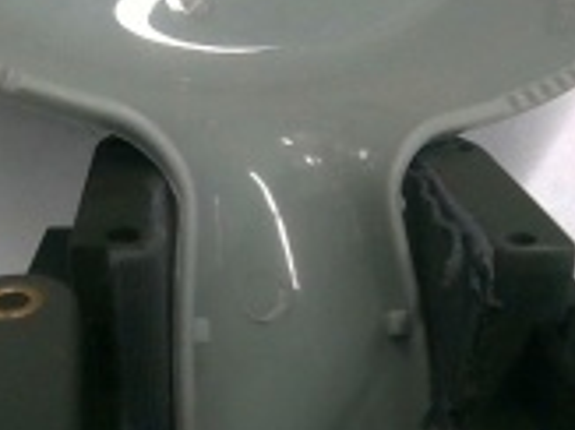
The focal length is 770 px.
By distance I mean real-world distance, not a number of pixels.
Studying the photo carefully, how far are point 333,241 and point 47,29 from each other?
0.05m

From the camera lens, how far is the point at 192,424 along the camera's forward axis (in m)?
0.08

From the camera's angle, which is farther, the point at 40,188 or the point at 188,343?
the point at 40,188

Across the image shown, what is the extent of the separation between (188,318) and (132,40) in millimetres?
51

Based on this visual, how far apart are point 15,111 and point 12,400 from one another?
0.08 meters

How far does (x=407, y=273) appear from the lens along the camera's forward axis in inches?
3.57

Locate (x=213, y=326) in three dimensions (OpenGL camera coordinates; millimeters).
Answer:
(-9, -13, -86)

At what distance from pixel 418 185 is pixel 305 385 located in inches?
1.08

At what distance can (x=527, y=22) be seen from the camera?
117mm

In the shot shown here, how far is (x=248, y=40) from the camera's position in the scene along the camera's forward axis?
0.401ft

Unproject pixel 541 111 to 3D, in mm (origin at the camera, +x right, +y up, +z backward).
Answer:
(53, 22, -168)

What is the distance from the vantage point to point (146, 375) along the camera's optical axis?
78 mm

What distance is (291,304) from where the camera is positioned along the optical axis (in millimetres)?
88

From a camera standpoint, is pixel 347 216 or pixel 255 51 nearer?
pixel 347 216

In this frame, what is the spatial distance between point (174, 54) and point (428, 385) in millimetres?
64

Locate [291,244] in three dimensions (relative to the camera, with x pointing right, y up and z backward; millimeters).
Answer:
(0, -4, -91)

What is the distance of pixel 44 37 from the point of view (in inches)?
4.36

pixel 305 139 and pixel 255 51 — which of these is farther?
pixel 255 51

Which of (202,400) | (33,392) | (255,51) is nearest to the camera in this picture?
(33,392)

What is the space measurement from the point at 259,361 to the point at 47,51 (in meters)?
0.06

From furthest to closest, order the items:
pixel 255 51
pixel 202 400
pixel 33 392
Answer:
1. pixel 255 51
2. pixel 202 400
3. pixel 33 392

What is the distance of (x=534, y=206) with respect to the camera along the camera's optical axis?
84mm

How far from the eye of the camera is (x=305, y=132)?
10.0cm
